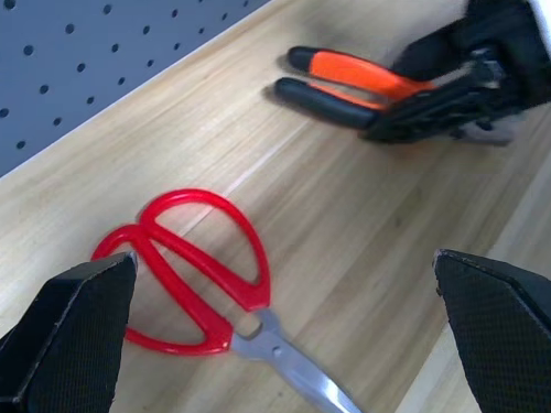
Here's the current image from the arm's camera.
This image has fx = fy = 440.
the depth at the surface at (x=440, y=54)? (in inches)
11.1
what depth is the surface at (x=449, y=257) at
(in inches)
4.0
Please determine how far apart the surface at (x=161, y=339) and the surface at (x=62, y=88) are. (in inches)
6.1
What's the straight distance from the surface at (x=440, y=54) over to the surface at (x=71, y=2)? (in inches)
8.6
